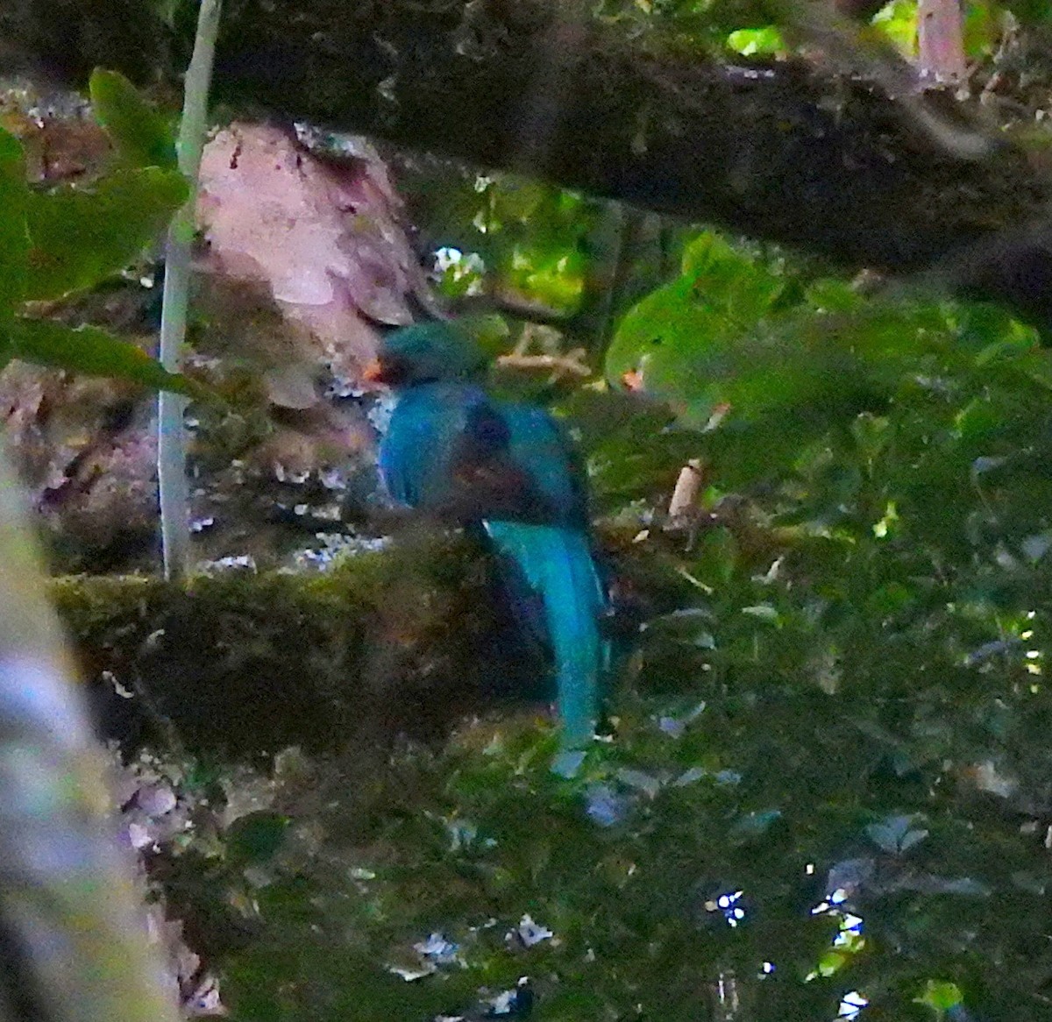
> Compute the norm of the vector from the bird @ column 500, row 500 to the spot at column 807, row 409. In meters, please.
They're about 0.58 m apart.
> Say the depth of the spot at column 865, row 748. In meters, please.
It's about 1.46 m away.
> Depth comparison between the bird and the spot at column 807, row 409: which is farther?
The bird is more distant.
> Say which is more distant from the camera: the spot at column 957, row 432 or the spot at column 213, row 524.
The spot at column 213, row 524 is farther.
